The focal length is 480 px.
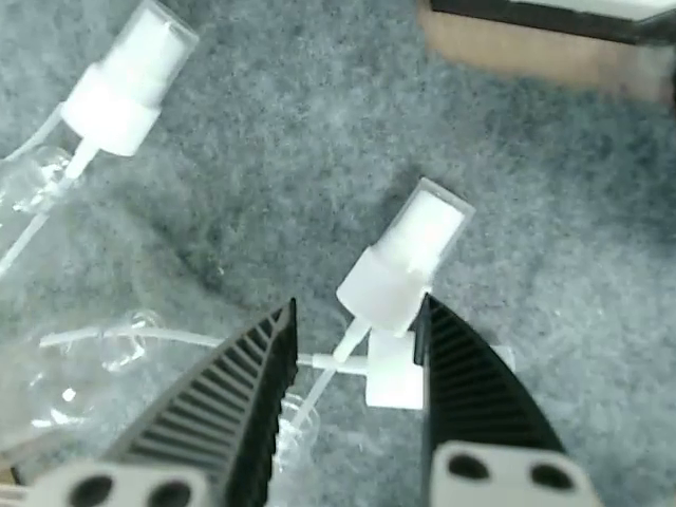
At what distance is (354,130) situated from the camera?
0.514 ft

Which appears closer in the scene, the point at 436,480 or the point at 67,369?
the point at 436,480

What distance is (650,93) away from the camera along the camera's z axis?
0.446ft

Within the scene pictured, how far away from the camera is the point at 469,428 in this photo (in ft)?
0.28

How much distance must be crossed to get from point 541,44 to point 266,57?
8.4cm

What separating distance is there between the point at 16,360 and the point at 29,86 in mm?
110

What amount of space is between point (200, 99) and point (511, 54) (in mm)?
102

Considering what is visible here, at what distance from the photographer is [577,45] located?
0.14 meters

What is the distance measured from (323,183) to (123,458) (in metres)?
0.11

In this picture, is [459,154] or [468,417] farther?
[459,154]

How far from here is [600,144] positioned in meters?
0.14

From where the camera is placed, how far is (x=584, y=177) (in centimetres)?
14.5

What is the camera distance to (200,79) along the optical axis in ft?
0.53

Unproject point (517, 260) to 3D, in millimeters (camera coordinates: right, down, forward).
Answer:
(58, 1, 156)

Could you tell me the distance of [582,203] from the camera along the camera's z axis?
0.15m

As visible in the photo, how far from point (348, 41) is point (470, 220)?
0.07 m

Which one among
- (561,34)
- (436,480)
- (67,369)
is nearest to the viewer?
(436,480)

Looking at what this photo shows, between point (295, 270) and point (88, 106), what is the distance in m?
0.09

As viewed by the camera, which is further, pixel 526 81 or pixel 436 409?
pixel 526 81

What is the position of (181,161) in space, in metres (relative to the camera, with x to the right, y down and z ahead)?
(-0.056, -0.035, 0.172)

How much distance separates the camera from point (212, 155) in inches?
6.66

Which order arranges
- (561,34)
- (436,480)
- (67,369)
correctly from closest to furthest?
(436,480) → (561,34) → (67,369)

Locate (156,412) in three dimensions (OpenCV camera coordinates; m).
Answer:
(-0.034, 0.029, 0.090)
